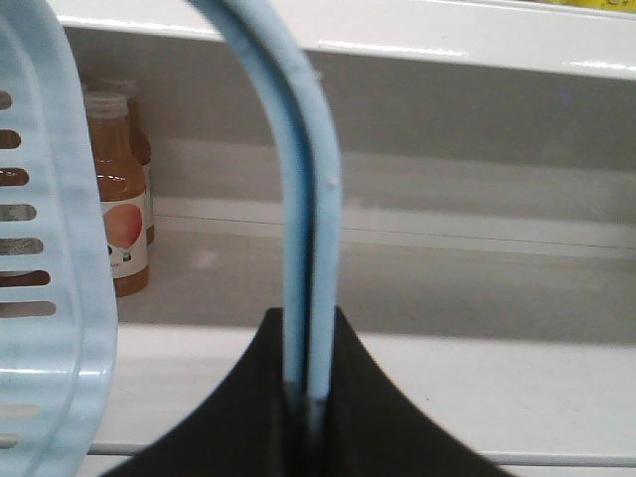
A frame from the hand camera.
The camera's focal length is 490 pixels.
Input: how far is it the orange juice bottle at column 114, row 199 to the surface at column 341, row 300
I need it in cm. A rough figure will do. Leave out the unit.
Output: 25
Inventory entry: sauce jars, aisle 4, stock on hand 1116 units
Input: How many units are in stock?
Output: 1116 units
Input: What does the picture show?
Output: A close-up of a light blue slotted plastic item and a curved blue bar in front of a mostly empty white shelf with reddish-brown bottles at the left.
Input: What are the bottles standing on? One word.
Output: Shelf
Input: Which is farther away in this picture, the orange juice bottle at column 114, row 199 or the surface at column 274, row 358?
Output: orange juice bottle at column 114, row 199
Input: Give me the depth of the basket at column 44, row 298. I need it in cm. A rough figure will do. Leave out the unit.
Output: 24
